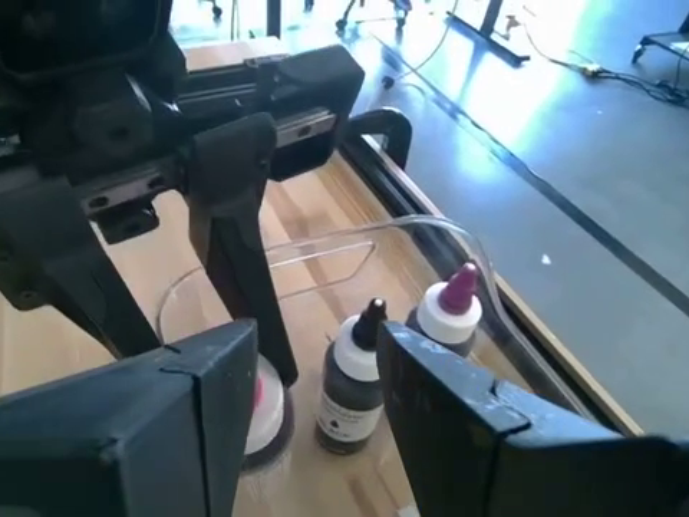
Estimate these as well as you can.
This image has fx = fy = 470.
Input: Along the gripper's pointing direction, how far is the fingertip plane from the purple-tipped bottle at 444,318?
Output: 10 cm
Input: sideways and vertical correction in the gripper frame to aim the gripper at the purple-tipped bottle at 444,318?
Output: 7 cm to the right and 5 cm down
